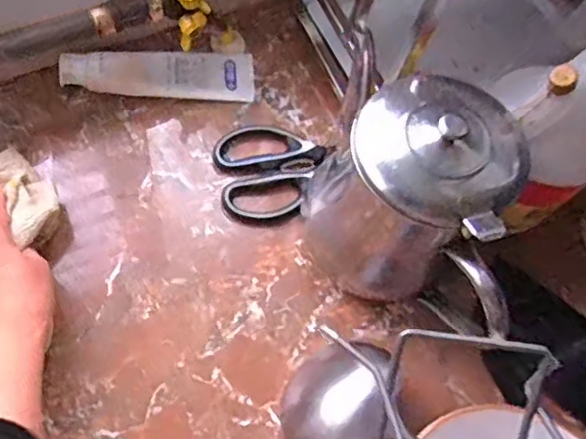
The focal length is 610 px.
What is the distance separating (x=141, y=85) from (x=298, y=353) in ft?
0.874

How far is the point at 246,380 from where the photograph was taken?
47.0 centimetres

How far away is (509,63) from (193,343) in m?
0.357

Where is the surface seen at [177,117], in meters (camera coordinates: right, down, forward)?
(-0.104, -0.092, 0.539)

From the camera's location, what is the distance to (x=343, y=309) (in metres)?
0.504

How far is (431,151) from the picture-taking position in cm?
36.8

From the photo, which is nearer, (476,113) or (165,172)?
(476,113)

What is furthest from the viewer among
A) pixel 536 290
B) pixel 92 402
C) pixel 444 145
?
pixel 536 290

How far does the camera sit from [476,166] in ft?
1.230

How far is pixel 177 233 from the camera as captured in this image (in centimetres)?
50.2

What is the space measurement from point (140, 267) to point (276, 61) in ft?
0.778

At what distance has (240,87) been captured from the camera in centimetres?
56.0

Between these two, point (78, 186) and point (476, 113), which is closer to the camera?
point (476, 113)

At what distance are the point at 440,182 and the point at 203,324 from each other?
0.702 ft

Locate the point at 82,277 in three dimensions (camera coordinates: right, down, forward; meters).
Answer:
(-0.169, 0.047, 0.473)

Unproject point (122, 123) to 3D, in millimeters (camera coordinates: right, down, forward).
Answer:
(-154, -86, 530)

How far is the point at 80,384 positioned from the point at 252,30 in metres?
0.358

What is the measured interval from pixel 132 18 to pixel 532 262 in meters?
0.374

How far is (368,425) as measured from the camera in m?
0.402

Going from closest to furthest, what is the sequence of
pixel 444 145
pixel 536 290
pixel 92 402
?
pixel 444 145
pixel 92 402
pixel 536 290

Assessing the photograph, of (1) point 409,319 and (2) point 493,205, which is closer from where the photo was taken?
(2) point 493,205

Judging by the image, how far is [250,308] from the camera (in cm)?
49.0

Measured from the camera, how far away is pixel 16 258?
0.411 metres
